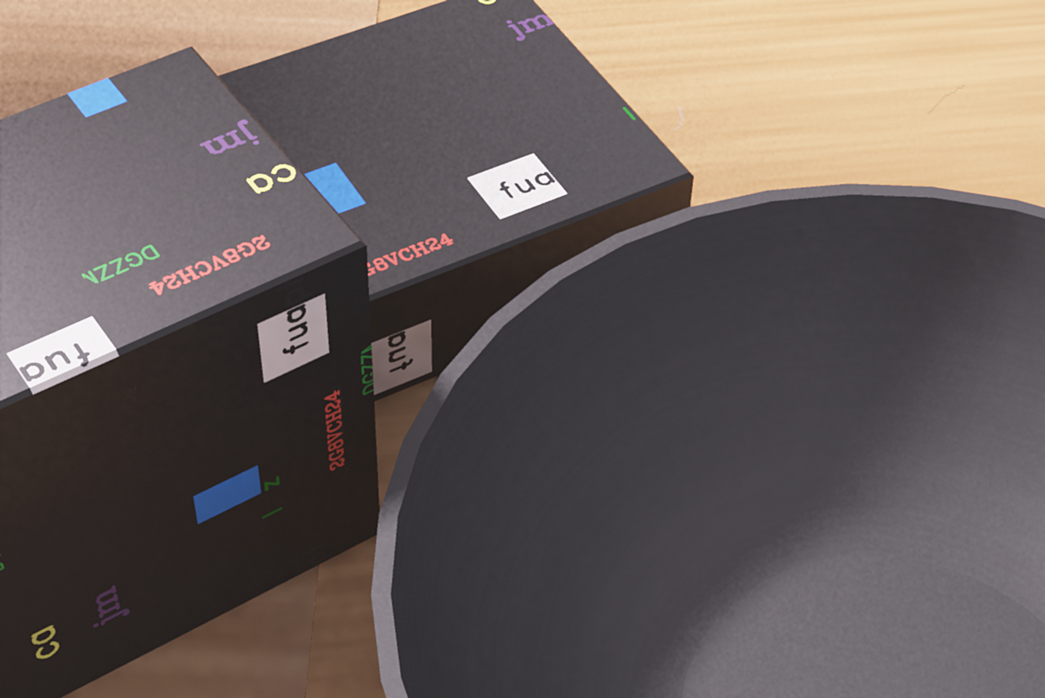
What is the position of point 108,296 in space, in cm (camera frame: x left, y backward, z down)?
(6.5, -30.6, -0.8)

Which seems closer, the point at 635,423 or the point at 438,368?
the point at 635,423

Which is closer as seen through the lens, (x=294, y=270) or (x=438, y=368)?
(x=294, y=270)

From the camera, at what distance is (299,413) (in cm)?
33.4

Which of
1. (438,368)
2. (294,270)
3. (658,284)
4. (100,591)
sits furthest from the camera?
(438,368)

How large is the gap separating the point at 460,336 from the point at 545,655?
0.080 m

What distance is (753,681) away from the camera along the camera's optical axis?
1.145 feet

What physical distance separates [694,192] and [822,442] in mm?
85

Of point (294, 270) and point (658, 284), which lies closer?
point (294, 270)

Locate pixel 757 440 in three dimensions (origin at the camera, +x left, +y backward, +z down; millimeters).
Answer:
(-45, -373, 17)

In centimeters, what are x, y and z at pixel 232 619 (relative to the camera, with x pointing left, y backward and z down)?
(5.3, -35.9, 4.9)

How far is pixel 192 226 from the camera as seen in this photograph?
0.316 m

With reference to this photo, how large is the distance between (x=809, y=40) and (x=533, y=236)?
0.126 m

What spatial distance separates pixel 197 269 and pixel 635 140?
0.406 ft

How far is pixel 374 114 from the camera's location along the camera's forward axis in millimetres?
408

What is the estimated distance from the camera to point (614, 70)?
1.534ft

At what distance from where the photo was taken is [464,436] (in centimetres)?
33.6

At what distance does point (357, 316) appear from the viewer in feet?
1.070

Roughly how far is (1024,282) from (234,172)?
150 mm

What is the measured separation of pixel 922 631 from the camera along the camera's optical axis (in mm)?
357

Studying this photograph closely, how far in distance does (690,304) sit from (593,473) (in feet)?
0.122

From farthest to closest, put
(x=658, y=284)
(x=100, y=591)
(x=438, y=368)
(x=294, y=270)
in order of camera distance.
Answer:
(x=438, y=368), (x=658, y=284), (x=100, y=591), (x=294, y=270)

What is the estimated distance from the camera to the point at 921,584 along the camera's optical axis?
364 millimetres
